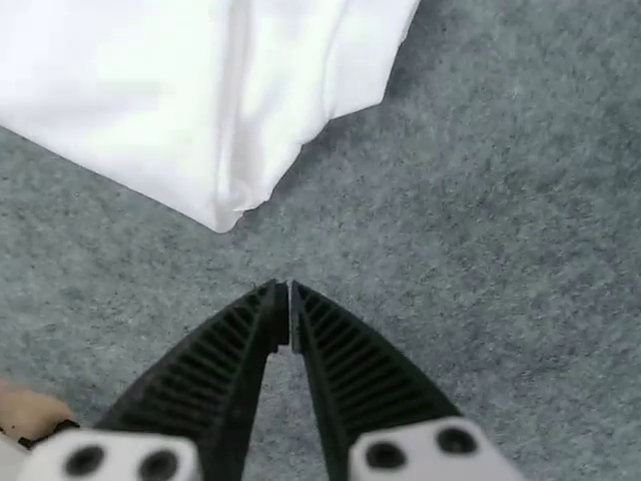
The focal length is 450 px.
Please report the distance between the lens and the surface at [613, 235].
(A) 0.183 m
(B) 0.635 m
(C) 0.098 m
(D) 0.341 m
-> A
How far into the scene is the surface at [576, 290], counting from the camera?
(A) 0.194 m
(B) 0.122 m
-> A
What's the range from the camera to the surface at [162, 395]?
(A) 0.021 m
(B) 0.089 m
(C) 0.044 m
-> B
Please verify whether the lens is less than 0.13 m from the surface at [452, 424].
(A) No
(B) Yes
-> B
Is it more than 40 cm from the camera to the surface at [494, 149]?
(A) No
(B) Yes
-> A
